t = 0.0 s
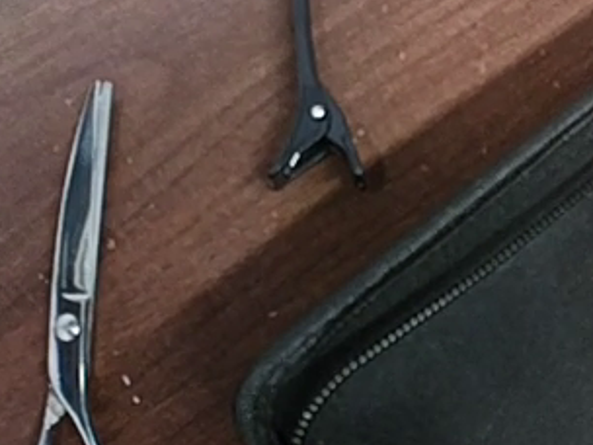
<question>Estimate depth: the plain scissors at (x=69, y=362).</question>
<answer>Close to 17.0 centimeters.</answer>
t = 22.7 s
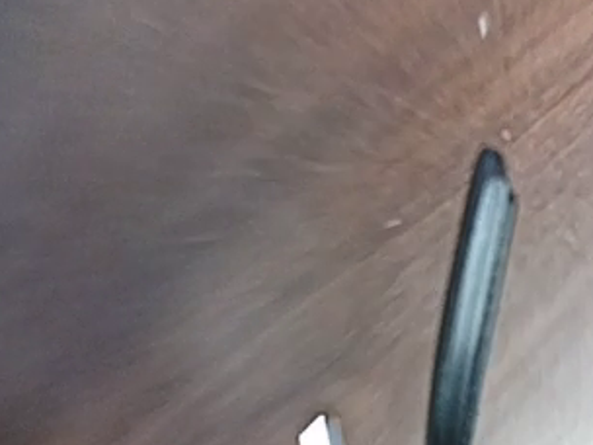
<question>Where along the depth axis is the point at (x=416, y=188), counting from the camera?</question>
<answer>I'd say 16.4 centimeters.</answer>
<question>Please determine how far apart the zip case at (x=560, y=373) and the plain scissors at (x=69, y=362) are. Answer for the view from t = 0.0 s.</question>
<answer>It comes to 12.7 centimeters.</answer>
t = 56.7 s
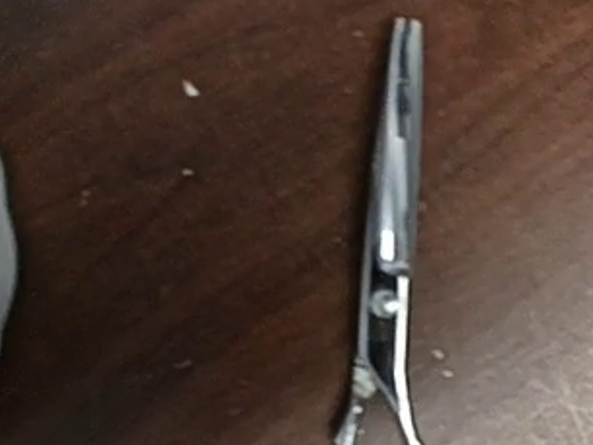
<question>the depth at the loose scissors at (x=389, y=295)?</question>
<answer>16.0 centimeters.</answer>
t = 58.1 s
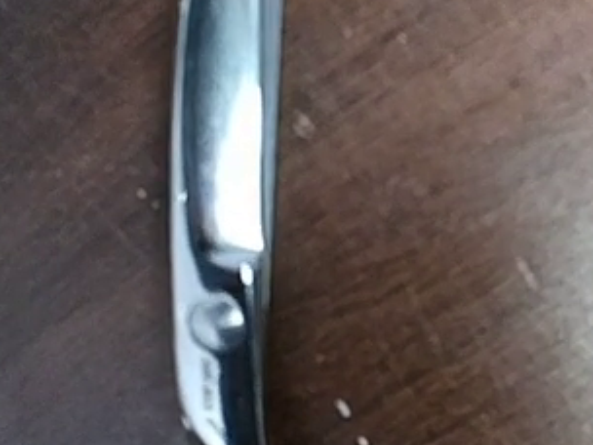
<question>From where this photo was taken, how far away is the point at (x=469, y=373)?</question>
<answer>I'd estimate 8.2 centimeters.</answer>
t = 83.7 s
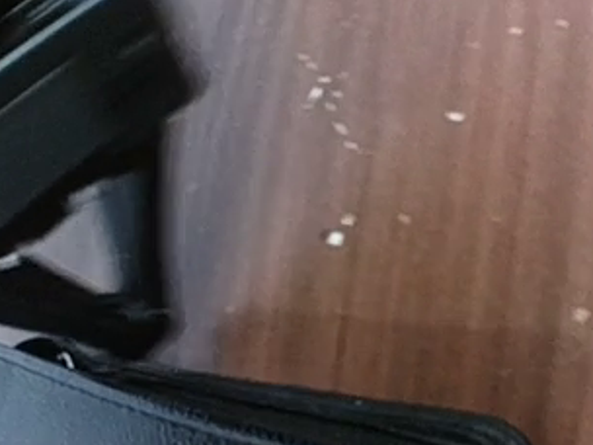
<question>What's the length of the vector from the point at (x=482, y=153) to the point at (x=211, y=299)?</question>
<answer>~9.1 centimeters</answer>
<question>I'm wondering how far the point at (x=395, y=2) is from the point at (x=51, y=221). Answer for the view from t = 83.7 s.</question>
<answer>11.7 centimeters or so.</answer>
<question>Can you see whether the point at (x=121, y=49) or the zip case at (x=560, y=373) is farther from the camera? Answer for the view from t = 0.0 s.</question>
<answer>Farther: the point at (x=121, y=49)</answer>
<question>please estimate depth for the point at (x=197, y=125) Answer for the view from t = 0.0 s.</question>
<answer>Close to 19.1 centimeters.</answer>
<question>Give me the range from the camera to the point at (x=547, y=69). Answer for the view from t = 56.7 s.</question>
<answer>That's 16.4 centimeters.</answer>
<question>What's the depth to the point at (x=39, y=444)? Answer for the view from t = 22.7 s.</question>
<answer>The depth is 19.8 centimeters.</answer>
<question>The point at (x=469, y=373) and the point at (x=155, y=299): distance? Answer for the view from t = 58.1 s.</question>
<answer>Around 4.3 centimeters, point to point.</answer>
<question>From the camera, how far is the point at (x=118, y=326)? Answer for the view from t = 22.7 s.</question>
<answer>The camera is 18.7 centimeters from the point at (x=118, y=326).</answer>
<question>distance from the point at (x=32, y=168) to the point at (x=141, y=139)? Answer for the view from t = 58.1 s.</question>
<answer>Approximately 1.7 centimeters.</answer>
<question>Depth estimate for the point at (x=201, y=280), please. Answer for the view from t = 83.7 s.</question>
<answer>The point at (x=201, y=280) sits about 20.1 centimeters away.</answer>
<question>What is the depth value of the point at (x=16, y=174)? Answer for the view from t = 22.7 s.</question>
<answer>The depth is 19.1 centimeters.</answer>
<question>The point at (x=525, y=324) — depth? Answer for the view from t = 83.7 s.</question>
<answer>Approximately 13.2 centimeters.</answer>
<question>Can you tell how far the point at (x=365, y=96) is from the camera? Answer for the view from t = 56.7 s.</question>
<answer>Depth: 16.6 centimeters.</answer>
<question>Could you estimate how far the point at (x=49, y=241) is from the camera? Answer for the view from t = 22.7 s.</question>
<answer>Approximately 19.0 centimeters.</answer>
